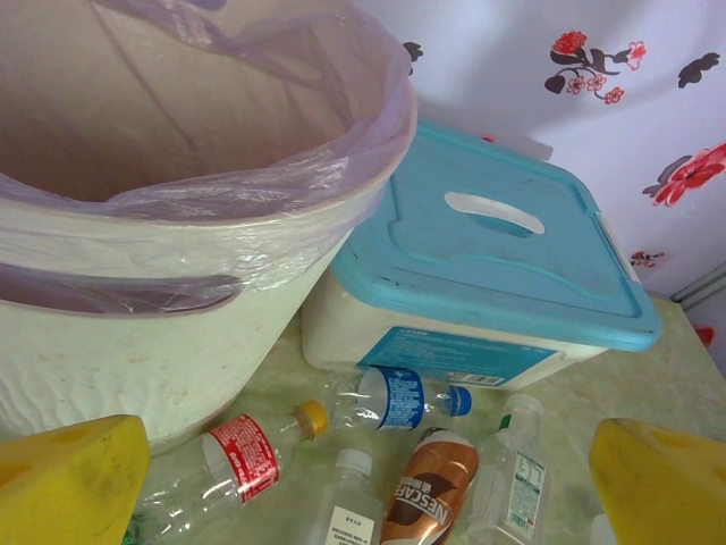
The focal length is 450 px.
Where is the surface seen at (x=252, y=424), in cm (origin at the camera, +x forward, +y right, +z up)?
(34.0, -8.5, -11.6)

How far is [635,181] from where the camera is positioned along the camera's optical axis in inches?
24.21

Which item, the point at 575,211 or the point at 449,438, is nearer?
the point at 449,438

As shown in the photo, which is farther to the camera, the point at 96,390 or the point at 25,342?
the point at 96,390

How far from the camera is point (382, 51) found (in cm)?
23.2

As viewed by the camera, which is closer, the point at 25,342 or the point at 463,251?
the point at 25,342

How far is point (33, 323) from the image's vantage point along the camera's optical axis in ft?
0.524

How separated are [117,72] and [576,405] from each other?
60.7 centimetres

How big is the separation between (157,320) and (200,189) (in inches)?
2.53

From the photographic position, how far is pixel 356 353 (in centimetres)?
41.7

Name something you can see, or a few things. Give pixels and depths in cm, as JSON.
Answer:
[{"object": "red-labelled bottle", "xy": [233, 460], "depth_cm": 31.7}]

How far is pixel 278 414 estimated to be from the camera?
1.250ft

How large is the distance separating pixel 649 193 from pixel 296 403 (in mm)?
575

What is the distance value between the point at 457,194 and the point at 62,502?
1.265ft

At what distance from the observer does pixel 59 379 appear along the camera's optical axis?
207 mm

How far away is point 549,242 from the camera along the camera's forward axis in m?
0.431

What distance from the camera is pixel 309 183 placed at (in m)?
0.151

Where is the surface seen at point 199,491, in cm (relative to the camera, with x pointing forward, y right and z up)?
(30.4, -11.3, -15.0)
